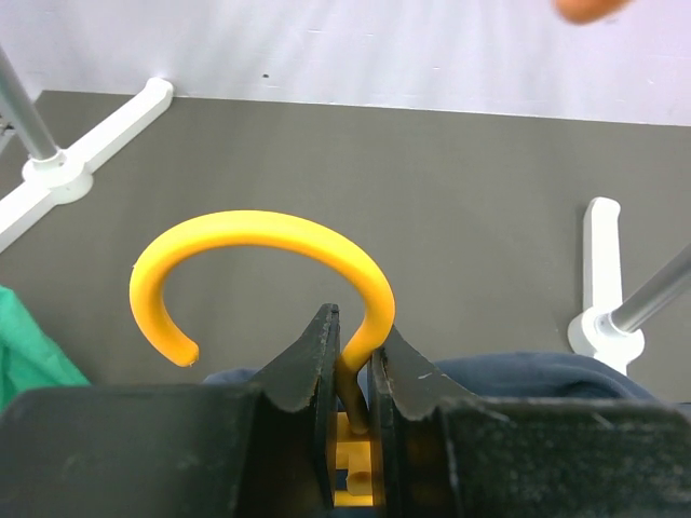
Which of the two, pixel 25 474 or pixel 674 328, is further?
pixel 674 328

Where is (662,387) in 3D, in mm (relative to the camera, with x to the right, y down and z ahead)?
(289, 119, 387)

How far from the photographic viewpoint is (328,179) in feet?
1.650

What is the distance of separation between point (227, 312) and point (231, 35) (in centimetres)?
34.4

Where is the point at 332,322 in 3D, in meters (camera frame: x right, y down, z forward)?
(-0.006, 0.018, 0.122)

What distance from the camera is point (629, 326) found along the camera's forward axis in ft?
1.182

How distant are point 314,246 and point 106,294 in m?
0.371

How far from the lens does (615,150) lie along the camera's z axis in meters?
0.595

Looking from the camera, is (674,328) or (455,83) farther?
(455,83)

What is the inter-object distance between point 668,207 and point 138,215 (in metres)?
0.637

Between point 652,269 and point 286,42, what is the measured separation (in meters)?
0.507

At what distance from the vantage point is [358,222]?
46.8 cm

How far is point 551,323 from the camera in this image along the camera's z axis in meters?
0.415

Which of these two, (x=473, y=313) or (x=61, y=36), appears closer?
(x=473, y=313)

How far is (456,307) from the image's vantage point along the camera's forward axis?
1.364ft

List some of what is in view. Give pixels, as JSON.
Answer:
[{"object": "amber hanger", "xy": [270, 225]}]

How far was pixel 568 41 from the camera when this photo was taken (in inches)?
21.09

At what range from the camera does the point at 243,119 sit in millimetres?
553
